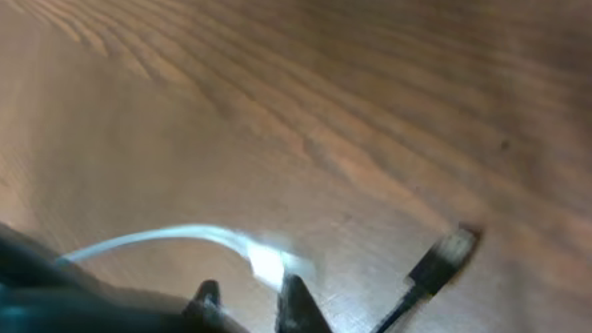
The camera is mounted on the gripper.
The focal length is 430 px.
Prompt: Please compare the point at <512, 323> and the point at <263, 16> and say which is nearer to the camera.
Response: The point at <512, 323>

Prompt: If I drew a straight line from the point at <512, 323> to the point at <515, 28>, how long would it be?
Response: 136mm

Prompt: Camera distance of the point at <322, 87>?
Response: 269mm

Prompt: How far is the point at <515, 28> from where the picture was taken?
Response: 221mm

